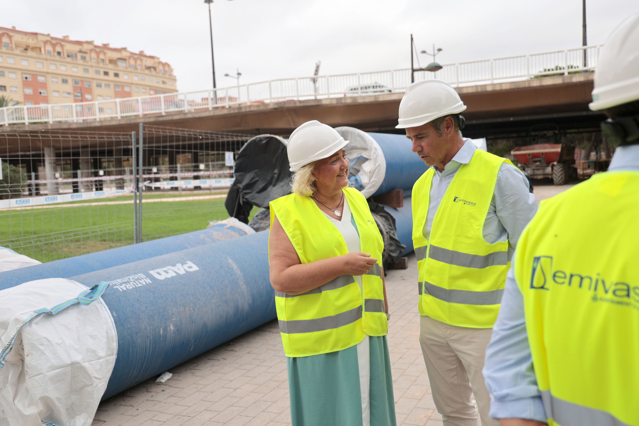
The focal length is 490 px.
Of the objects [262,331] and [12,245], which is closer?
[262,331]

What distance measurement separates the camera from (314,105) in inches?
1033

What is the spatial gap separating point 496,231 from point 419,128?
71 centimetres

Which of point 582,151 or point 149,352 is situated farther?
point 582,151

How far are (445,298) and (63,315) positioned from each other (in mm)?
2672

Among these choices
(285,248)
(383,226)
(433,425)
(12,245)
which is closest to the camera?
(285,248)

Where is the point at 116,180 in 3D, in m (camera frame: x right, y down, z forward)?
(-15.12, -2.44, 36.41)

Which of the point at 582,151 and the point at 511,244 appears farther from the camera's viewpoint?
the point at 582,151

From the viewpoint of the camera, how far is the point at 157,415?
12.9 ft

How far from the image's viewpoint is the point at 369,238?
2.71 m

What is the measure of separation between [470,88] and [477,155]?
23.4m

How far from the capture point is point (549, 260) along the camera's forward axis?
41.4 inches

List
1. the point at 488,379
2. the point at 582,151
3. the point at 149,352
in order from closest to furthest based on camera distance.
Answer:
1. the point at 488,379
2. the point at 149,352
3. the point at 582,151

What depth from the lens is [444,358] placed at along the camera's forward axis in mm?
2752

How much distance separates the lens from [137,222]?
347 inches

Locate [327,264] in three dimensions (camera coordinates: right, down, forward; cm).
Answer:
(4, 26, 242)

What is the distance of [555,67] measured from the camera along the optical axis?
23.2m

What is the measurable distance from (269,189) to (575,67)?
19817mm

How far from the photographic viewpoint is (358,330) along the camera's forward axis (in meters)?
2.57

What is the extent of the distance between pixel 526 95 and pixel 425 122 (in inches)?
961

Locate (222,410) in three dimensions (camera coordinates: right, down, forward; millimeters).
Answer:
(-793, 1607, 3988)

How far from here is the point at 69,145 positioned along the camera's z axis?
121 feet

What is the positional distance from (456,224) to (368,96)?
23.6 m
